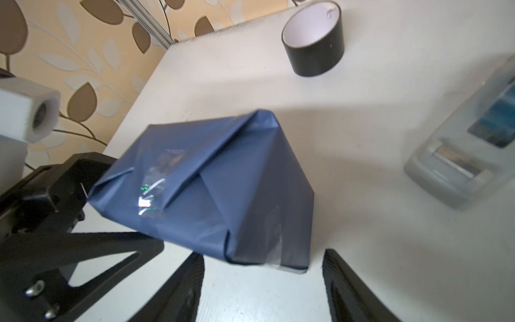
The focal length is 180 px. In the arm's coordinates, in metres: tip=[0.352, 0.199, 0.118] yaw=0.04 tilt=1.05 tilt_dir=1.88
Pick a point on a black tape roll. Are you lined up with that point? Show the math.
Black tape roll: at (312, 62)
Going straight down, the gripper lands at: (261, 259)
Offset right in the picture ≈ 0.044 m
Offset up in the picture ≈ 0.230 m
Picture right, in the arm's axes = (cos(yaw), sin(yaw)) = (cos(0.04), sin(0.04)) = (0.999, 0.040)
Picture up, in the arm's axes = (-sin(yaw), cos(yaw)) = (-0.040, 0.999)
Move = offset right * picture right + offset up * picture up = 0.044 * (0.999, 0.040) + 0.230 * (-0.040, 0.999) = (0.035, 0.232) m
Goal = tip + move = (0.352, 0.199) + (0.035, 0.232) = (0.387, 0.431) m
Length of the move = sqrt(0.035^2 + 0.232^2) = 0.235 m
Lined up (within 0.02 m)? 0.235 >= 0.02, so no
